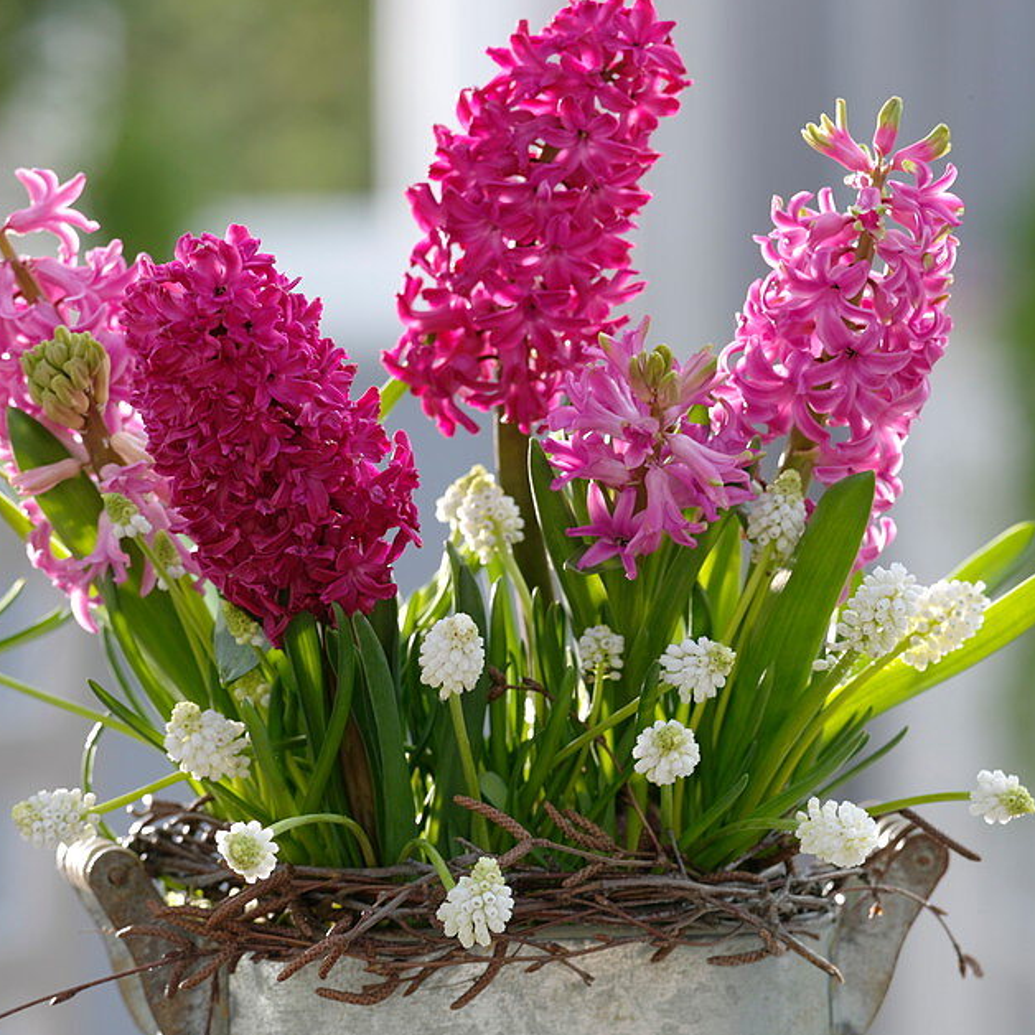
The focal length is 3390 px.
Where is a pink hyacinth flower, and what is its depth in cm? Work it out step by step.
Location: (847, 313)
Endpoints: (862, 559), (899, 103)
Size in the image = sqrt((899 - 862)^2 + (559 - 103)^2) = 457 px
Real size ≈ 15.0 cm
Depth = focal length * real size / size in the image = 3390 * 15.0 / 457 = 111.3 cm
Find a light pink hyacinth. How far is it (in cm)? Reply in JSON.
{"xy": [23, 318], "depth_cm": 113.7}
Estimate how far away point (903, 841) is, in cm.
119.6
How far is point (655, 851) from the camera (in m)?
1.146
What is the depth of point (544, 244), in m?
1.123
